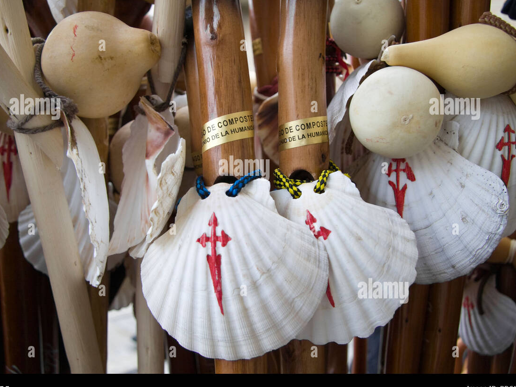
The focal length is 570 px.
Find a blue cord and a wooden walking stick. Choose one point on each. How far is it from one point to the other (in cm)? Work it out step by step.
Blue cord: at (233, 187), depth ≈ 36.2 cm
Wooden walking stick: at (222, 89), depth ≈ 37.4 cm
Gap across the image ≈ 6.5 cm
Depth gap = 37.4 − 36.2 = 1.2 cm
Straight-line distance = √(gap across the image² + depth gap²) = √(6.5² + 1.2²) = 6.6 cm
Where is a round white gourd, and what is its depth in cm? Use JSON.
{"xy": [395, 112], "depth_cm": 36.0}
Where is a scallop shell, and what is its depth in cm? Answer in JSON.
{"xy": [240, 277], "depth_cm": 33.9}
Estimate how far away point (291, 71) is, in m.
0.384
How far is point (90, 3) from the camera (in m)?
0.425
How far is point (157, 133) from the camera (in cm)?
38.0
